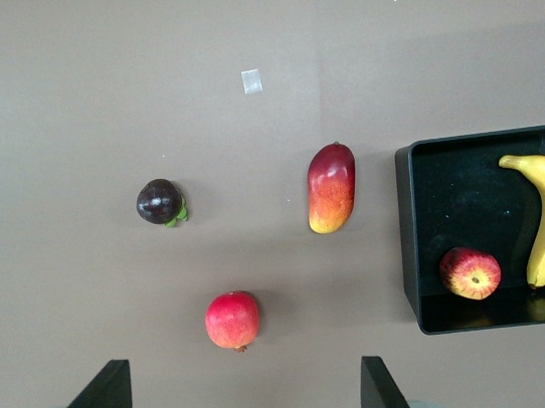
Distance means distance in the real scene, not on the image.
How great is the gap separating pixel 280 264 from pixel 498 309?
0.302 metres

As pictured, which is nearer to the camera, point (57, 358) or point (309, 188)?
point (309, 188)

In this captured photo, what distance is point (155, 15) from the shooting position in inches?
21.00

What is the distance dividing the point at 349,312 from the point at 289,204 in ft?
0.624

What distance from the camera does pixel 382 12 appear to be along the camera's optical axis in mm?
520

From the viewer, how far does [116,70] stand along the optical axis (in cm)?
54.7

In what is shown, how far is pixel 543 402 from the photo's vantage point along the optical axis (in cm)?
59.8

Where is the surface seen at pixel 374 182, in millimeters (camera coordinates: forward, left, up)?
(556, -145, 30)

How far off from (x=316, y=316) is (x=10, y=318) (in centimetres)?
49.0

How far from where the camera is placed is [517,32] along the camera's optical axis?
517mm

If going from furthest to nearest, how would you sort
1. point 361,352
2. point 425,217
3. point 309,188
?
1. point 361,352
2. point 425,217
3. point 309,188

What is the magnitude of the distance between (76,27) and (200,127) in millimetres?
215

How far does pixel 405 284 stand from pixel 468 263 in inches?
3.51

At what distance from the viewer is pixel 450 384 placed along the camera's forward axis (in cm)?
60.0

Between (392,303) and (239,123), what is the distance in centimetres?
35.1

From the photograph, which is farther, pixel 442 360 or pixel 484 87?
pixel 442 360

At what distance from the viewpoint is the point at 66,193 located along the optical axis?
57.8 cm

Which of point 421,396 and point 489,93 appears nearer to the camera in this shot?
point 489,93

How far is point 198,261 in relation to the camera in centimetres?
58.4

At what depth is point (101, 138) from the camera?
0.562 metres

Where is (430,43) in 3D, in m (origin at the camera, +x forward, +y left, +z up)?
(0.524, -0.211, 0.213)

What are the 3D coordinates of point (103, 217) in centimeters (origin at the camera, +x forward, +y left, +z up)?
(58.1, 25.4, -2.1)

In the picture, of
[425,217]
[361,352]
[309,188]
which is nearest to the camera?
[309,188]
